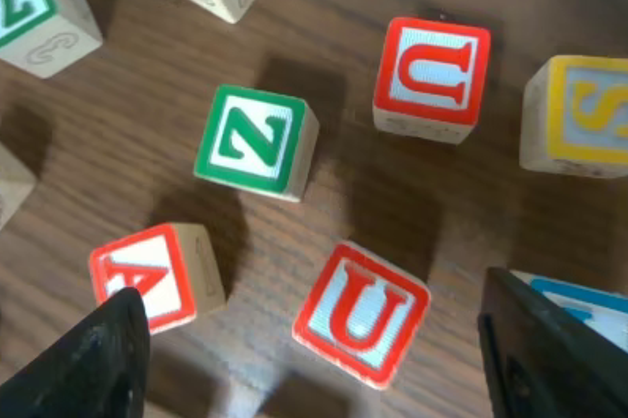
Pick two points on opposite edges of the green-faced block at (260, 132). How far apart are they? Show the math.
Real size ≈ 3.0 cm
Opposite edges: (246, 190), (270, 93)
Size in pixels = √((270 - 246)² + (190 - 93)²) = 100 px
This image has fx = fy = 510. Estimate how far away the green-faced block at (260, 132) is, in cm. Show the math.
Depth = focal length · real size / size in pixels = 510 · 3.0 / 100 = 15.3 cm
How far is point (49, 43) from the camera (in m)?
0.188
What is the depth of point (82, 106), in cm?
20.2
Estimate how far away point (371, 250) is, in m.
0.173
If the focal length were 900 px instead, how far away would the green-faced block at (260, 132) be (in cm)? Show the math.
Depth = focal length · real size / size in pixels = 900 · 3.0 / 100 = 27.0 cm
